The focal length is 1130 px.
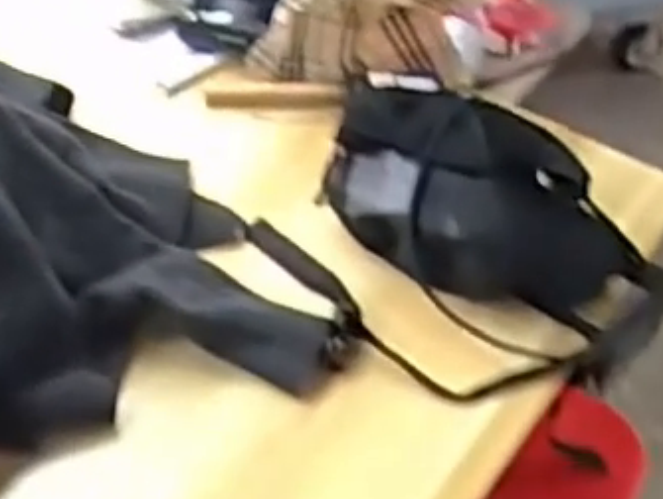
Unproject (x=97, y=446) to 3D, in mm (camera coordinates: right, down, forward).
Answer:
(-166, 140, 798)

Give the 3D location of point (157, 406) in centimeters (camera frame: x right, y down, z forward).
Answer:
(-12.9, 11.6, 83.1)

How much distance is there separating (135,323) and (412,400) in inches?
8.62

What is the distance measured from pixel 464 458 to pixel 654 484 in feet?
2.792

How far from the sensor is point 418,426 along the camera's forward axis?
0.844 metres

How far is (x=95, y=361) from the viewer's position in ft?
2.766

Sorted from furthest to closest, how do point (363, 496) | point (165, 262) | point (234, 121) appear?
point (234, 121)
point (165, 262)
point (363, 496)

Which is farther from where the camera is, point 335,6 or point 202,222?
point 335,6

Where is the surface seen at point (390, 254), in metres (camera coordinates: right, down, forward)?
(0.048, 0.004, 0.921)

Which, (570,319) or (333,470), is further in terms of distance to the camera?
(570,319)

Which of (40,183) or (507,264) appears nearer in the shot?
(40,183)

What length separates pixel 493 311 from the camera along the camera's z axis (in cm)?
92.7

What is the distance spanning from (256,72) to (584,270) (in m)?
0.388

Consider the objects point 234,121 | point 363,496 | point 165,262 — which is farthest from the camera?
point 234,121

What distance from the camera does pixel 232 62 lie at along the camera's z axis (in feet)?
3.702

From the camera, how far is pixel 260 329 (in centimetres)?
85.9

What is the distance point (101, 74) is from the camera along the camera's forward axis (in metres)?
1.112

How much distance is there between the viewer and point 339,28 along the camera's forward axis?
3.726 feet

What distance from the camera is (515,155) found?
92.3 cm

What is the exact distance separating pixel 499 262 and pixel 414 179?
0.098 meters

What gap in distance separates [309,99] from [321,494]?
1.437ft

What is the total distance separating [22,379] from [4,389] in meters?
0.014

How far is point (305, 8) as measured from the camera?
1088mm
